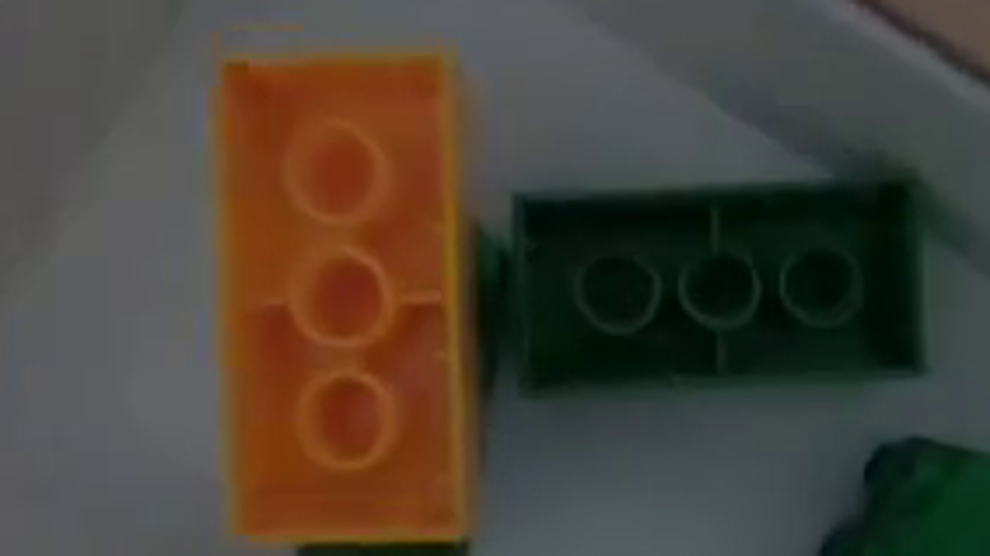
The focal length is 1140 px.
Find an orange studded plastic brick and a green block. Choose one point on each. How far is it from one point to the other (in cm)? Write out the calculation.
Orange studded plastic brick: at (348, 243), depth ≈ 14.7 cm
Green block: at (697, 284), depth ≈ 18.1 cm
Offset in the image plane ≈ 4.8 cm
Depth offset = 18.1 - 14.7 = 3.4 cm
Total distance = √(offset in the image plane² + depth offset²) = √(4.8² + 3.4²) = 5.9 cm
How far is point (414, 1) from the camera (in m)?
0.201
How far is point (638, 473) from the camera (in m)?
0.204
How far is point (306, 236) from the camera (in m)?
0.148
